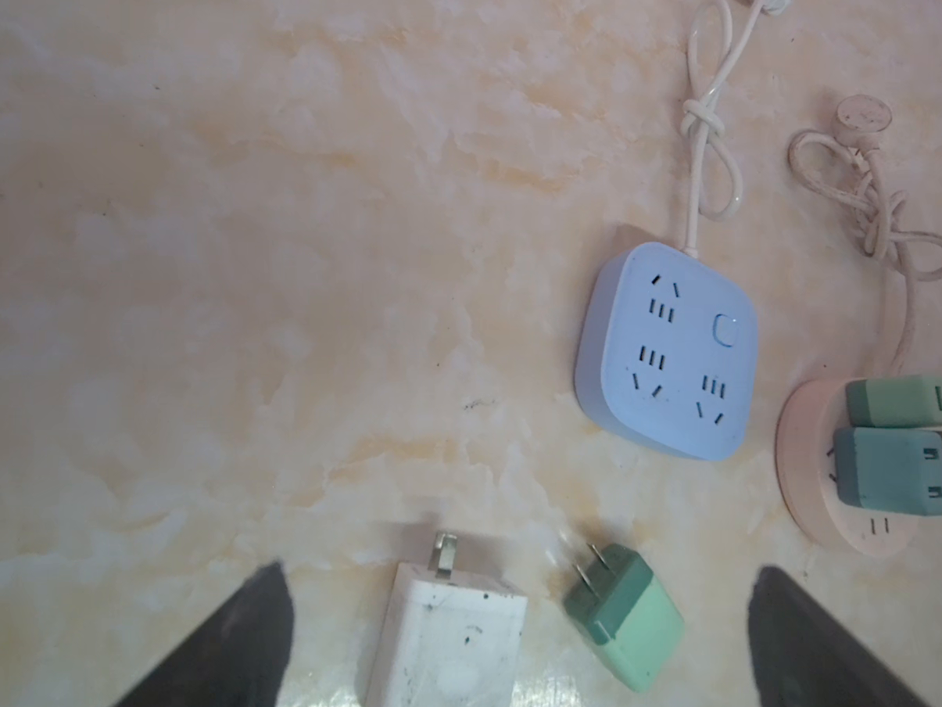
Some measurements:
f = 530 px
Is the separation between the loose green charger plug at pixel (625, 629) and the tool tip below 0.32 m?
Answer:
yes
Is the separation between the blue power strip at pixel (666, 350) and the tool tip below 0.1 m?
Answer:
no
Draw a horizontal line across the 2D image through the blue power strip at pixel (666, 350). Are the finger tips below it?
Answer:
yes
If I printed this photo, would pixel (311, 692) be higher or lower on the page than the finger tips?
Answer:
lower
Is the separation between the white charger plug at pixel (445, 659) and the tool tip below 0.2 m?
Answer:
yes
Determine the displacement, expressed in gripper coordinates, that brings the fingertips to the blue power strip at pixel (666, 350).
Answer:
right 0.082 m; down 0.058 m; forward 0.172 m
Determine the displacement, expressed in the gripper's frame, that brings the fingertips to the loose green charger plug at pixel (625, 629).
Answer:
right 0.053 m; down 0.149 m; forward 0.091 m
